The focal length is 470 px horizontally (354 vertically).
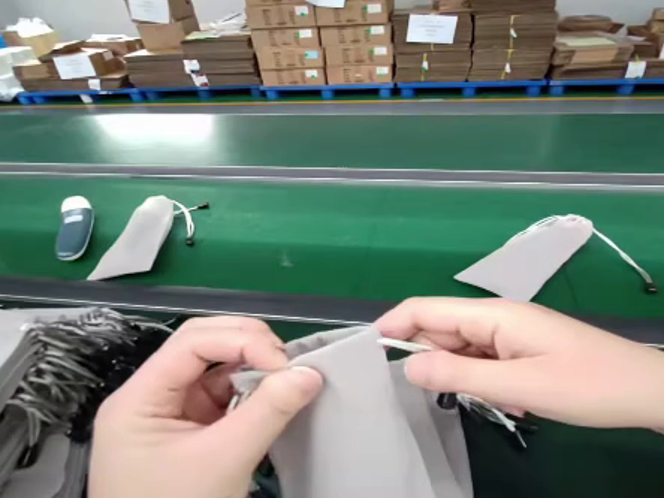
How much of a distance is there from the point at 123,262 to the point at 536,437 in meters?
0.475

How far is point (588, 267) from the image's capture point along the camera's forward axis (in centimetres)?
51.2

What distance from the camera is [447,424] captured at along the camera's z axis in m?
0.337

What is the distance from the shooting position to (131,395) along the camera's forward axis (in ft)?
0.652

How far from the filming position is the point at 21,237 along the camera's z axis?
0.687 m

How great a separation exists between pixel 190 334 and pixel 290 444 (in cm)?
7.8

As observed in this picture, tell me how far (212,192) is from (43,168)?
1.426ft

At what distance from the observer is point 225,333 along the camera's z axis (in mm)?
207

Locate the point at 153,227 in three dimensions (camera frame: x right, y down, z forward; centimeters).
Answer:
(-23.0, -3.9, 61.9)

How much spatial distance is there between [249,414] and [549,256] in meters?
0.395

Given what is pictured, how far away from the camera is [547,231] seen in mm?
498

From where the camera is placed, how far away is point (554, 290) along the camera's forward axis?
1.632 feet

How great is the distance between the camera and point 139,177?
824 millimetres

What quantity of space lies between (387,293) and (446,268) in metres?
0.088

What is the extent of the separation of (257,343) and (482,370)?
0.319 feet

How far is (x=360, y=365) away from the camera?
0.713 ft

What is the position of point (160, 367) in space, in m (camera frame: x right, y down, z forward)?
(-0.068, 0.061, 0.200)

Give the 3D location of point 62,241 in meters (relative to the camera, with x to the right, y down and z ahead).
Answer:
(-0.345, -0.016, 0.621)
